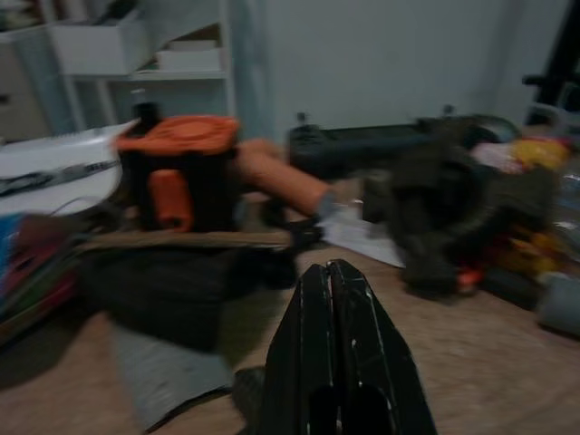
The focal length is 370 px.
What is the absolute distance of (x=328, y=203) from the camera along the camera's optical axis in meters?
0.308

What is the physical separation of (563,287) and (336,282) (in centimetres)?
18.4

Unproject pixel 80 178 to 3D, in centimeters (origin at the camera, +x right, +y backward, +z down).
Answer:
(-22.1, -36.9, -3.7)

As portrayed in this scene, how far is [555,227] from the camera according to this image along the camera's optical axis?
0.686 ft

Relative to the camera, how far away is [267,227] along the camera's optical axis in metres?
0.299

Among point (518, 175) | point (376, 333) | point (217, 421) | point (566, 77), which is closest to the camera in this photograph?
point (376, 333)

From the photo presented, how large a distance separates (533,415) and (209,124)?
0.850 ft

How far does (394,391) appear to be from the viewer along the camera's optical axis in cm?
6.3

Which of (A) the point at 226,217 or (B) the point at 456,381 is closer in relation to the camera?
(B) the point at 456,381

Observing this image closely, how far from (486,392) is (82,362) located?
0.682ft

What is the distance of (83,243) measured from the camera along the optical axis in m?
0.225

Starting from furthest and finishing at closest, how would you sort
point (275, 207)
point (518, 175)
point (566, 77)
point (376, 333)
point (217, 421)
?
point (566, 77) > point (275, 207) > point (518, 175) > point (217, 421) > point (376, 333)

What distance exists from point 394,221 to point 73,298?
21.4 cm

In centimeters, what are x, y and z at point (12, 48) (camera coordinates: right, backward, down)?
(-75.3, -95.4, -44.4)

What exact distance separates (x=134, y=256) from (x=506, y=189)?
0.730 feet

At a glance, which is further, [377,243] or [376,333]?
[377,243]

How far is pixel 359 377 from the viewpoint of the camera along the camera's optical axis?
0.065 m

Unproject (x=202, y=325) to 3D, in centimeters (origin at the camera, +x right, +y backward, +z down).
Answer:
(-4.7, -18.2, 5.5)

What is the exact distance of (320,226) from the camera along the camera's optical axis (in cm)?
29.6

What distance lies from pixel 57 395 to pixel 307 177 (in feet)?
0.769

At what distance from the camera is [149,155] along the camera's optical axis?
24.6 cm

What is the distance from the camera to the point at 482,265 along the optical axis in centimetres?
24.0
